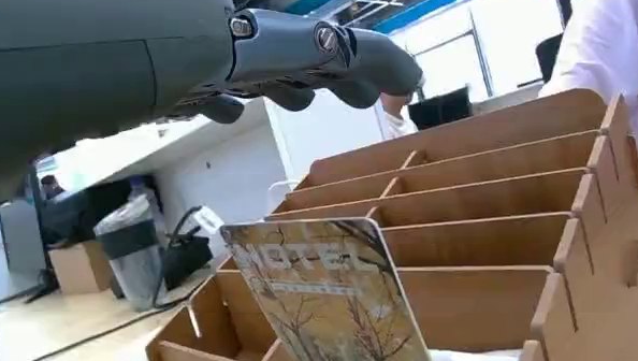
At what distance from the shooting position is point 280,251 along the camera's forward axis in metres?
0.124

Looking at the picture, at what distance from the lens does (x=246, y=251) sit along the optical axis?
0.133m

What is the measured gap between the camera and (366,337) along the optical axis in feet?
0.413

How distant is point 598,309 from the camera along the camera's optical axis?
0.505 feet

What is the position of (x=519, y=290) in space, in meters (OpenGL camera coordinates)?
(0.066, -0.037, -0.157)

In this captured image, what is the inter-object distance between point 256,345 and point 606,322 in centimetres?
18.4

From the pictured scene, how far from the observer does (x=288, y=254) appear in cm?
12.3

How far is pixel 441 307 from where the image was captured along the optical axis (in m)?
0.176

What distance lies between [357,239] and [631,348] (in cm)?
13.4

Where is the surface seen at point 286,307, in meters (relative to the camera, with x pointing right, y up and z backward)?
(-0.010, -0.038, -0.138)

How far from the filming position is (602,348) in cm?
15.2

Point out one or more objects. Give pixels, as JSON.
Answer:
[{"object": "card", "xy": [335, 311]}]

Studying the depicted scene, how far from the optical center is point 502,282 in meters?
0.159
